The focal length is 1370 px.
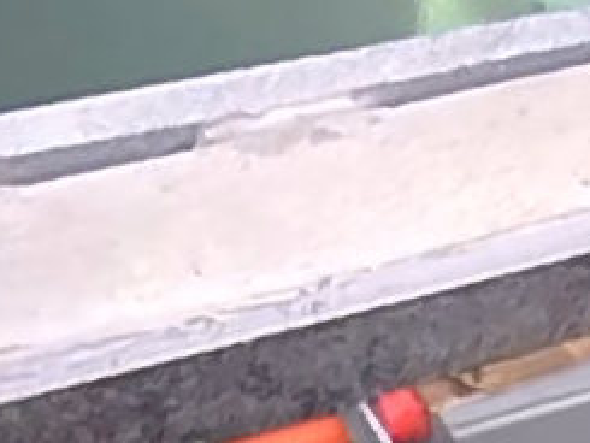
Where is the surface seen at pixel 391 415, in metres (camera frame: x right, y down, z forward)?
(0.049, 0.100, 0.704)

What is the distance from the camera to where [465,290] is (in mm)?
672

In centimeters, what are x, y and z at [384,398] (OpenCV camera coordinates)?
(4.5, 9.1, 70.3)

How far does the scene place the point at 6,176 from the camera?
2.551 feet

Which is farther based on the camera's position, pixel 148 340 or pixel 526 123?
pixel 526 123

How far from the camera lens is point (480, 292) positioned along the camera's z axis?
2.221 feet

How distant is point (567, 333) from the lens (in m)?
0.728

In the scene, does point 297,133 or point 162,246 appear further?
point 297,133

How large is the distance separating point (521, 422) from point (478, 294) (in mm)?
77

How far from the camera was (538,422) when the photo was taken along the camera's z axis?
70.6 centimetres

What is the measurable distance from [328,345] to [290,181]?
0.451 ft

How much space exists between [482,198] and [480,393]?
0.116 m

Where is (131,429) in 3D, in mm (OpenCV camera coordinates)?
(-76, 97, 651)

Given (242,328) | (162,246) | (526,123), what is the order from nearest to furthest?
1. (242,328)
2. (162,246)
3. (526,123)

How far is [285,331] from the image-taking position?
650mm

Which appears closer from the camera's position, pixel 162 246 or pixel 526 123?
pixel 162 246

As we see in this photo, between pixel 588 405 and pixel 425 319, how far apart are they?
0.369ft

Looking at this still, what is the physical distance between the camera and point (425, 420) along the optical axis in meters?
0.706

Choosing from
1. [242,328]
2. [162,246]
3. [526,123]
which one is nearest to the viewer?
[242,328]

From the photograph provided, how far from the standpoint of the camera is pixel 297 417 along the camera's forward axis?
69.2 cm

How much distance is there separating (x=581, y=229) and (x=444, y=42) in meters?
0.179

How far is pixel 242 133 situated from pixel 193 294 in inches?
5.68

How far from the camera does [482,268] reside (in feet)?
2.241
